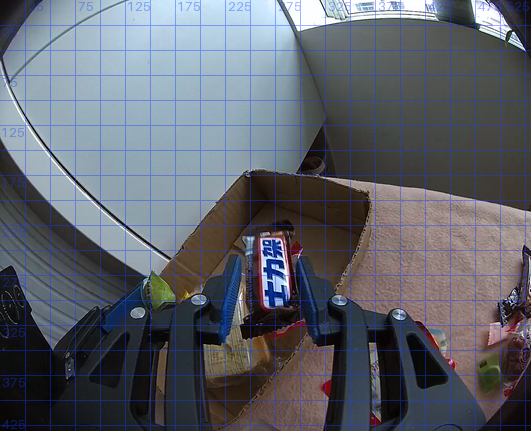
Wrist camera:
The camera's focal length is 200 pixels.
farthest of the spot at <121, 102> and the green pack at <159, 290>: The spot at <121, 102>.
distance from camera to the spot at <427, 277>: 0.139 meters.
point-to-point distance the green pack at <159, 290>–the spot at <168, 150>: 0.192 meters.
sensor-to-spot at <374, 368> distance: 0.112 meters.
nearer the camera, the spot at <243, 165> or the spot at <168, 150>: The spot at <168, 150>.
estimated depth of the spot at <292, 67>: 0.432 meters.
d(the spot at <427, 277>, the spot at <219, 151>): 0.325 meters.
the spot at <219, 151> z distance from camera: 0.312 meters.
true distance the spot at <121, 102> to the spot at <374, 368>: 0.373 meters.
